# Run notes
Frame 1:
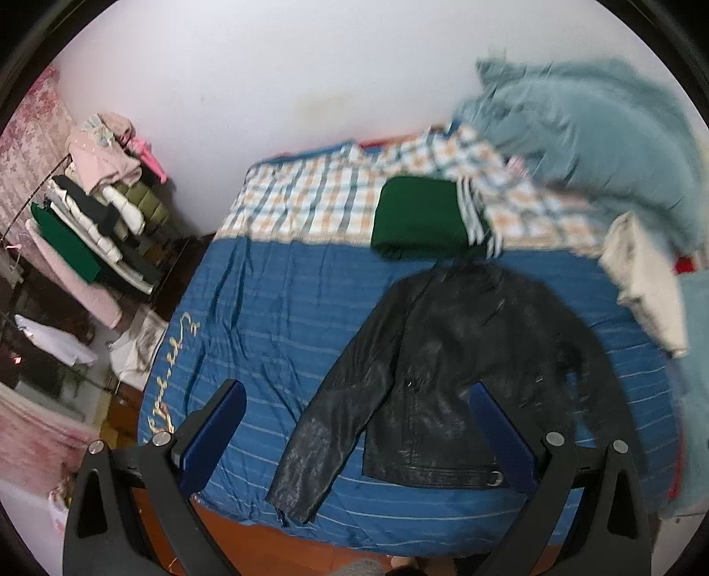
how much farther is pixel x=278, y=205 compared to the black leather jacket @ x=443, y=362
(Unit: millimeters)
About 506 mm
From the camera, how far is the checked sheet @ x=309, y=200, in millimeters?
About 974 mm
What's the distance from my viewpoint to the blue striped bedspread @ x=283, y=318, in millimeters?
About 697 mm
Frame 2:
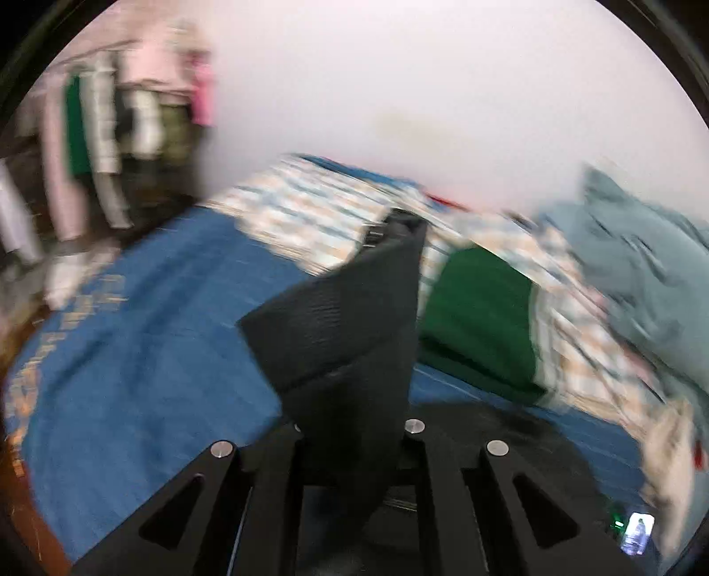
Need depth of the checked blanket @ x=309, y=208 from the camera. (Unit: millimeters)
About 766 mm
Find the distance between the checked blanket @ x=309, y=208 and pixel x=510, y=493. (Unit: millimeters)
About 807 mm
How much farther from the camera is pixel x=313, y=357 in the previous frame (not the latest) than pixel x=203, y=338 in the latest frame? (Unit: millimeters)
202 mm
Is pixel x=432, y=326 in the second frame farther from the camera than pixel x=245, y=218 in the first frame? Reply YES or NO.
NO
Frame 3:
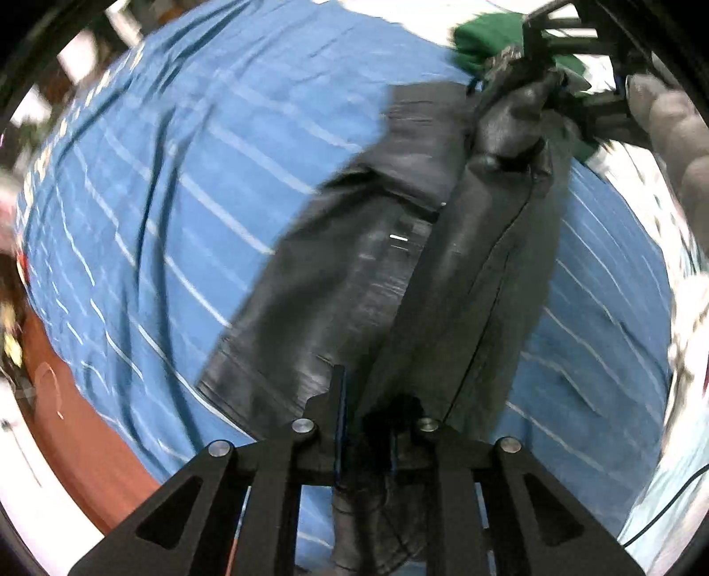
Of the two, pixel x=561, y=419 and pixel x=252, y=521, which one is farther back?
Pixel x=561, y=419
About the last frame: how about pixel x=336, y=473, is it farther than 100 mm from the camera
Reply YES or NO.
NO
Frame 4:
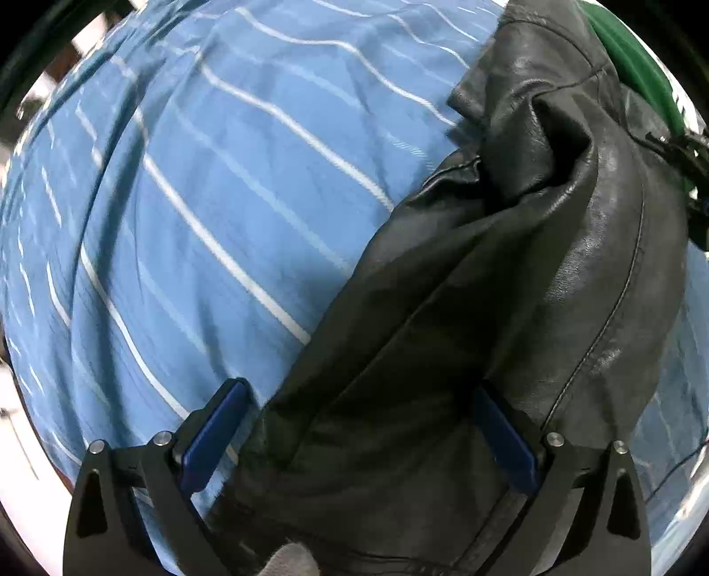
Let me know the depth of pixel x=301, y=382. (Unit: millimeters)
About 92 mm
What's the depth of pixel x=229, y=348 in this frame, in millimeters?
About 107 mm
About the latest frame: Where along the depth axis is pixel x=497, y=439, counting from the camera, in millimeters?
About 75 mm
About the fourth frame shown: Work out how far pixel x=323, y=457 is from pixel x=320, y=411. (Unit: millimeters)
About 19 mm
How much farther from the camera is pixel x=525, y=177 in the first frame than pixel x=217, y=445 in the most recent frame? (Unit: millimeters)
602 mm
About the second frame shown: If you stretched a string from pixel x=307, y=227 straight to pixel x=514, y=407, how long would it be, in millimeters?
About 619 mm
